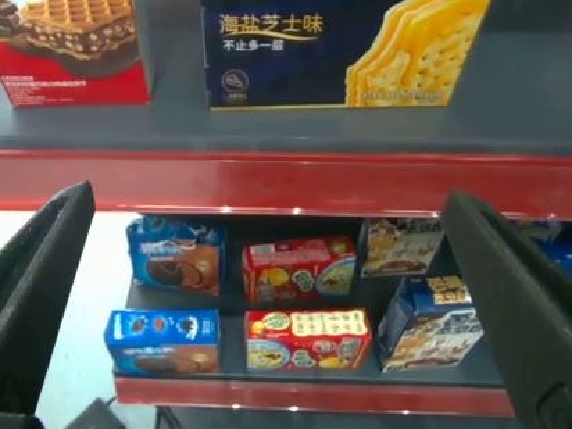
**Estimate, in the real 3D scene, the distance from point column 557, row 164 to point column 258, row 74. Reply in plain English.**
~19.0 centimeters

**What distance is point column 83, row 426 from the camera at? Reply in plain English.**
I'd say 92.1 centimeters.

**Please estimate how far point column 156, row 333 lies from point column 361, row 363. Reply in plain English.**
About 26.5 centimeters apart.

